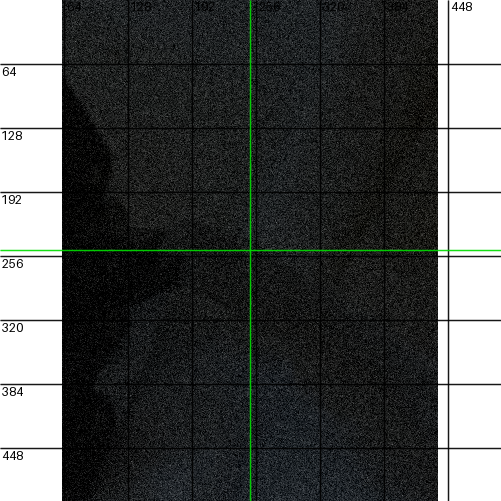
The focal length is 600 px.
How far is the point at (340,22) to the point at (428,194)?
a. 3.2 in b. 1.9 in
a

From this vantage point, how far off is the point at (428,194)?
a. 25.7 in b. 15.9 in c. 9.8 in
c

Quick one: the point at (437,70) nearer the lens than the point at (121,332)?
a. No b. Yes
a

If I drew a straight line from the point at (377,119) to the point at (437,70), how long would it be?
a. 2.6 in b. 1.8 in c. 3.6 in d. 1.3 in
d

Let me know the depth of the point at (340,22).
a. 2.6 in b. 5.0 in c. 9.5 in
c

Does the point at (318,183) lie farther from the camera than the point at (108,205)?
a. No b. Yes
b

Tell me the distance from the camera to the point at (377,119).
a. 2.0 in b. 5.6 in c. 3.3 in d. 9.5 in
d

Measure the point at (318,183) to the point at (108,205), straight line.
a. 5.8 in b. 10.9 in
a

